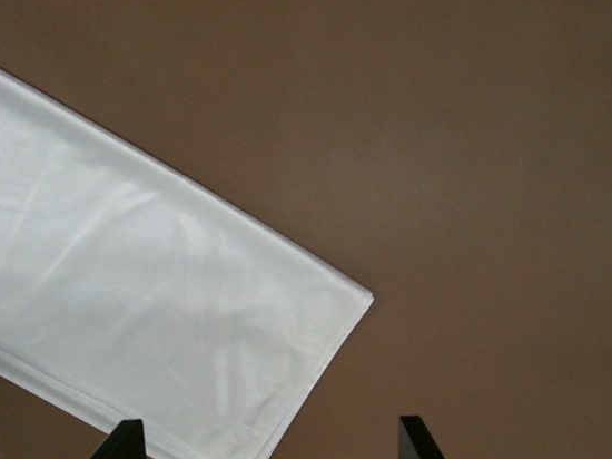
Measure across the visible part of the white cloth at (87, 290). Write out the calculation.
Actual size ≈ 36.1 cm
Opposite edges: (30, 390), (161, 163)
Size in pixels = √((161 - 30)² + (390 - 163)²) = 262 px
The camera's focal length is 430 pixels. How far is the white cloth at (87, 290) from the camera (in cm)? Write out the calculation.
Depth = focal length × actual size / size in pixels = 430 × 36.1 / 262 = 59.2 cm
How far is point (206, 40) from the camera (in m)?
0.55
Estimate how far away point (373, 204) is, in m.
0.57
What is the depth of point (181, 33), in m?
0.54
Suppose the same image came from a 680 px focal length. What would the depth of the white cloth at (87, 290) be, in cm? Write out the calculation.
Depth = focal length × actual size / size in pixels = 680 × 36.1 / 262 = 93.7 cm
